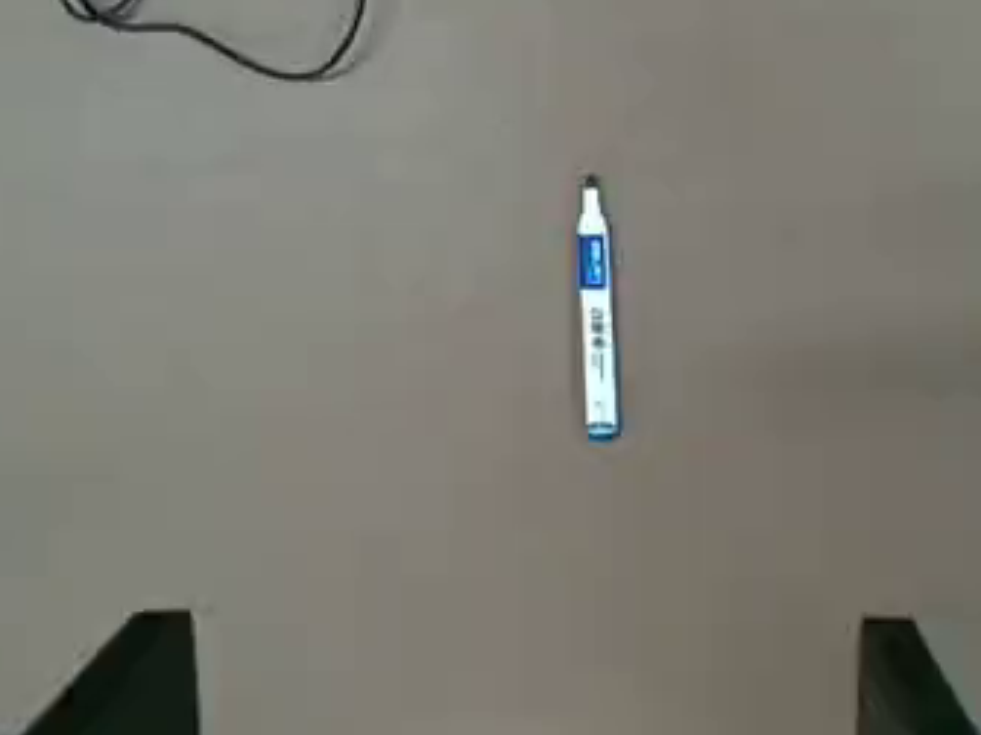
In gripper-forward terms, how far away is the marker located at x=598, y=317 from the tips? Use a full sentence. For the fingertips to be even with the marker located at x=598, y=317, the arm must advance 16.9 inches.
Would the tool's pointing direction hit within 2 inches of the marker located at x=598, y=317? Yes
